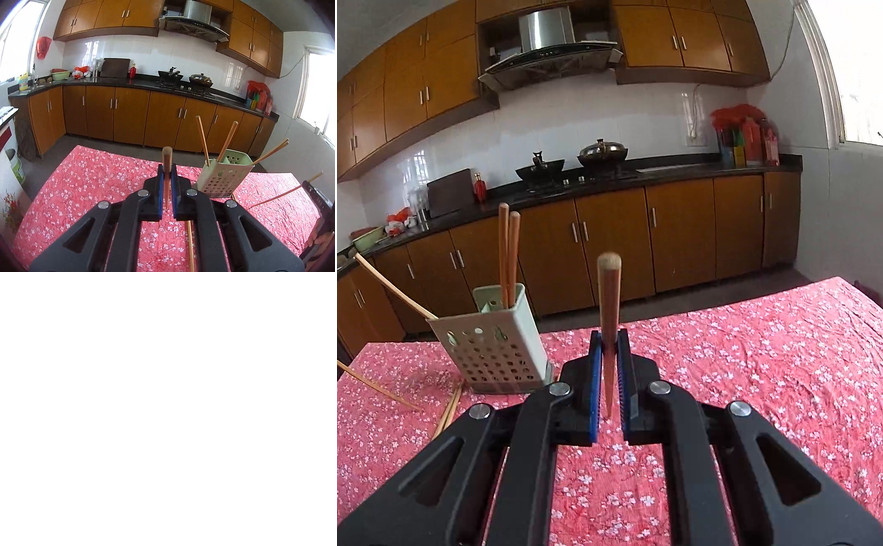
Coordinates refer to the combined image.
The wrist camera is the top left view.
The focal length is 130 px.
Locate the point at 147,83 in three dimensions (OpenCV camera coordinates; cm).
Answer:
(-21.6, -58.1, 133.1)

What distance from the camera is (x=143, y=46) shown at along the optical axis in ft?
4.721

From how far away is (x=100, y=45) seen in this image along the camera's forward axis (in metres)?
1.362

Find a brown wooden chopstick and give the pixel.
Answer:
[167,159]

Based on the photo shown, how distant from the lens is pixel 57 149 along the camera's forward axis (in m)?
1.129

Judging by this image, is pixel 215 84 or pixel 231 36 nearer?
pixel 231 36

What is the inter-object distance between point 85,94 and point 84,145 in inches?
24.04

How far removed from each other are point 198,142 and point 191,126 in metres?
0.253

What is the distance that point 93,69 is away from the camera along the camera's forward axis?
56.21 inches

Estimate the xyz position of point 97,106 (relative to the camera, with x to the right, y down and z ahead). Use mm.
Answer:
(-772, -335, 1257)

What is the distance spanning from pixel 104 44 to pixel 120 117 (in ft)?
3.977

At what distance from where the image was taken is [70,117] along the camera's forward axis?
128.9cm

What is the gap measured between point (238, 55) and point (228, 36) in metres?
0.306

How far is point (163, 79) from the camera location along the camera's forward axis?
1398 millimetres

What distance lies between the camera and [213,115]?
1.384 metres

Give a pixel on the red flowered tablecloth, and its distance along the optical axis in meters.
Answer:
(93, 184), 0.295 meters

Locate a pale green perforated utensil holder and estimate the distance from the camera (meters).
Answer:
(222,178), 0.296 meters

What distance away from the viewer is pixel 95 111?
128.2cm

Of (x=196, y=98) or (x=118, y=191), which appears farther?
(x=196, y=98)

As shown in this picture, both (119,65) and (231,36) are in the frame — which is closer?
(231,36)
